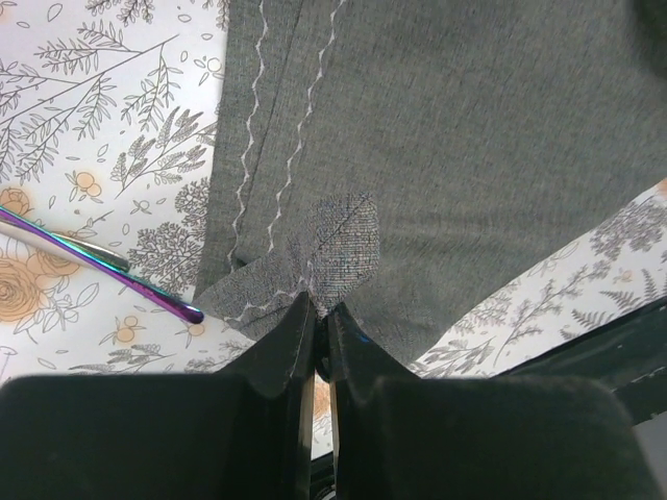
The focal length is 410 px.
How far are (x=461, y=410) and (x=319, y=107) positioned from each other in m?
0.26

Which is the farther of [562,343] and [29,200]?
[562,343]

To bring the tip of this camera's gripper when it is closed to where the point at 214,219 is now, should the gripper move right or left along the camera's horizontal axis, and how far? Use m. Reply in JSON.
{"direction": "left", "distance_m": 0.072}

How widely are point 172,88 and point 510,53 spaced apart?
0.22 metres

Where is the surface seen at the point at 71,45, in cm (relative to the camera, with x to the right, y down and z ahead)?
(-14.4, -11.8, 22.9)

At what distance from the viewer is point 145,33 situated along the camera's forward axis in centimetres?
23.4

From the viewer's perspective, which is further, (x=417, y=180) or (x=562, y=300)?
(x=562, y=300)

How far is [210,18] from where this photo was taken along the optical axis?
0.783 ft

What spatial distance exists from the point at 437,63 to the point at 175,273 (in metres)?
0.22

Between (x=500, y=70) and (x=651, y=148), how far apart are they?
14.9cm

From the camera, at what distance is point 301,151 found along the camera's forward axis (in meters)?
0.27

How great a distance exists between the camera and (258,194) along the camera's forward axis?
10.61 inches

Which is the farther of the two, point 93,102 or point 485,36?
point 485,36

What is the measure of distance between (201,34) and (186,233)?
0.12 metres

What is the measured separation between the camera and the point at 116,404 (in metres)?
0.03

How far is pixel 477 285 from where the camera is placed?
1.052 ft

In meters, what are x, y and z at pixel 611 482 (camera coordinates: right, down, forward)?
(0.020, 0.016, 0.029)

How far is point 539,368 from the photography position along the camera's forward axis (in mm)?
359

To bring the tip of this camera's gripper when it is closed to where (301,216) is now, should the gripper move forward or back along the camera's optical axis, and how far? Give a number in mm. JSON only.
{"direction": "forward", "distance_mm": 130}

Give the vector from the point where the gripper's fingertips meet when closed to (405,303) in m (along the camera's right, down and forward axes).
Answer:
(0.062, 0.019, 0.158)

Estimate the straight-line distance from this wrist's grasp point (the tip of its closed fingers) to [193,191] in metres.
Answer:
0.15

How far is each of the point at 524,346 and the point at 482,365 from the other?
4.1 cm

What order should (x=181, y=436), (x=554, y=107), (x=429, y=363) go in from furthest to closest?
(x=429, y=363) > (x=554, y=107) > (x=181, y=436)

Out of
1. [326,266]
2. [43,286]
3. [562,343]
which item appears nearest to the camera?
[326,266]

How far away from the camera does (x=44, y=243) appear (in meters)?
0.25

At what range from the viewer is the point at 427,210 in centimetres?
29.5

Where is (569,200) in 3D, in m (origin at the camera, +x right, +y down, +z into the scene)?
(0.190, -0.041, 0.315)
